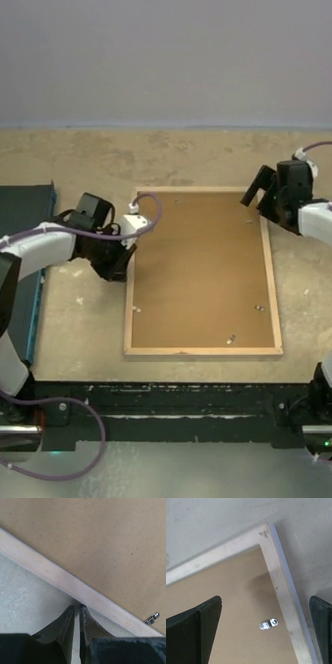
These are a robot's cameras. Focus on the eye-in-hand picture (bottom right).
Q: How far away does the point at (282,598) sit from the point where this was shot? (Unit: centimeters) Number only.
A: 15.5
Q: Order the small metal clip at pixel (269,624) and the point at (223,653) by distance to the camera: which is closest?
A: small metal clip at pixel (269,624)
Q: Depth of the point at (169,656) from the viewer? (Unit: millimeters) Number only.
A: 75
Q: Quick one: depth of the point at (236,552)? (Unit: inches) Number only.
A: 7.0
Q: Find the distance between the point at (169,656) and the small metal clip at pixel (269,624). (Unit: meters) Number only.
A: 0.121
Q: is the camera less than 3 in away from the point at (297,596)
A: No.
